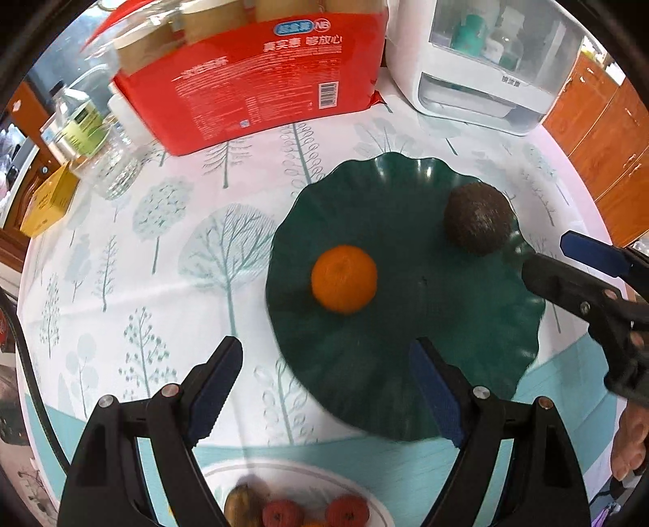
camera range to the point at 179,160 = 0.26 metres.
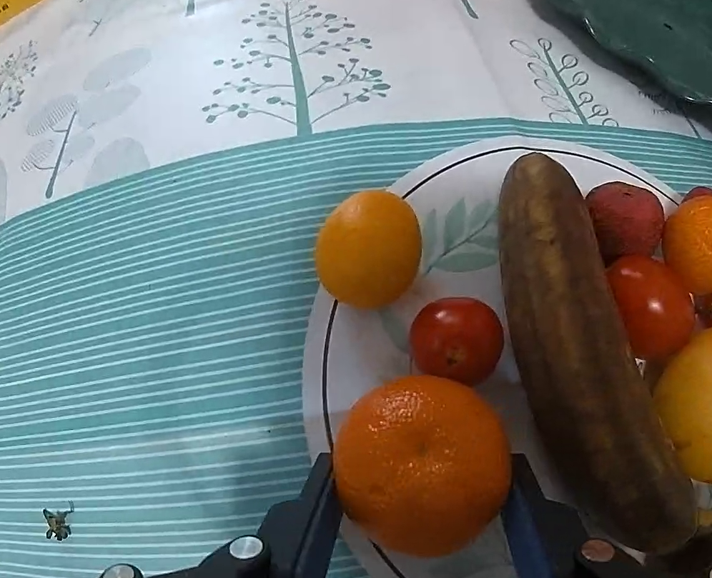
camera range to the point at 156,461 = 0.13 metres.
